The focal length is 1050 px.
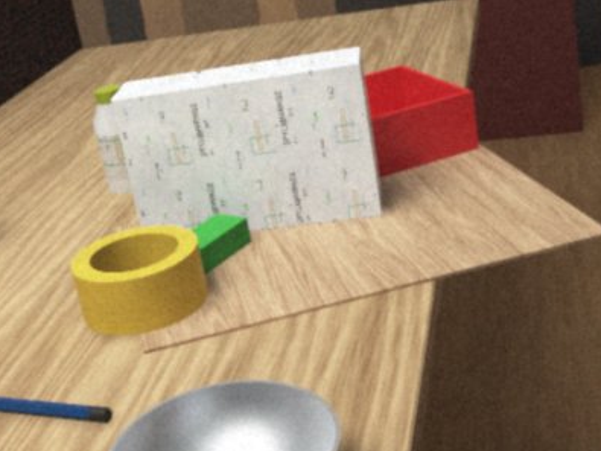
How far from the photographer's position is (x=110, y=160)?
45.10 inches

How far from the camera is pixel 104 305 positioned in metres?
0.827

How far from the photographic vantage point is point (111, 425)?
0.719 meters

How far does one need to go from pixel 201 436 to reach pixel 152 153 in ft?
1.220

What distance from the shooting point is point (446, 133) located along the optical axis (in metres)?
1.076

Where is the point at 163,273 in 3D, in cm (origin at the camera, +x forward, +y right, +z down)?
(82.2, -10.7, 3.8)

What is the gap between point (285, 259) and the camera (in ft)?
3.014

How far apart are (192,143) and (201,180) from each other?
3.6cm

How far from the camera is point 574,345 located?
189.1cm

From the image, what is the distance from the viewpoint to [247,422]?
661mm

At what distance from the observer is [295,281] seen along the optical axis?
876mm

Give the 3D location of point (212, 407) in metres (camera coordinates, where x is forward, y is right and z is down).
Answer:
(0.664, -0.056, 0.114)

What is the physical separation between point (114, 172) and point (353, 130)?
328 mm
